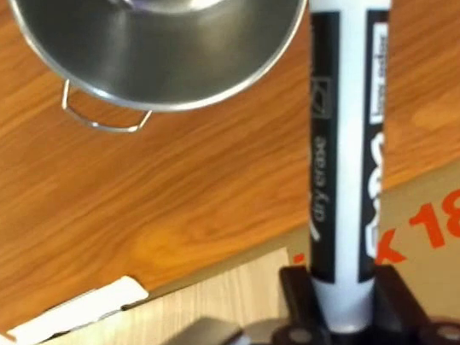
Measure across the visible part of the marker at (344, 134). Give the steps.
True size: about 1.6 cm
Edges: (311, 134), (383, 135)
Size in pixels = sqrt((383 - 311)^2 + (135 - 134)^2) = 72 px
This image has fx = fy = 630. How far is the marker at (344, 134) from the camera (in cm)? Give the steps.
Distance from the camera = focal length * true size / size in pixels = 630 * 1.6 / 72 = 14.0 cm
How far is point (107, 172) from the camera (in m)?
0.349
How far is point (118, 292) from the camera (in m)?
0.429
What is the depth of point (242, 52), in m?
0.235
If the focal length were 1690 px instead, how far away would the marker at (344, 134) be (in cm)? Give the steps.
Distance from the camera = focal length * true size / size in pixels = 1690 * 1.6 / 72 = 37.6 cm
